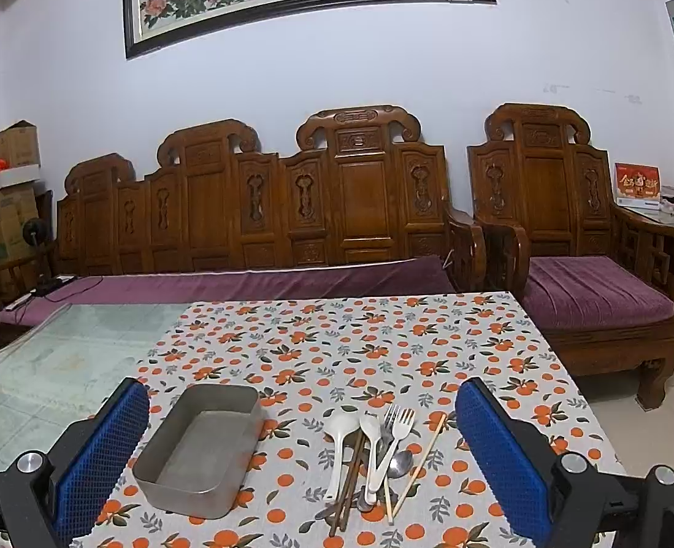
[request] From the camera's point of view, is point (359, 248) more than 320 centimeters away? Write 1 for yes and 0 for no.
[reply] 0
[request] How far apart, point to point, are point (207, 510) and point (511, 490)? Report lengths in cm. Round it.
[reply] 39 centimeters
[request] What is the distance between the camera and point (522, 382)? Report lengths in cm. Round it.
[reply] 56 centimeters
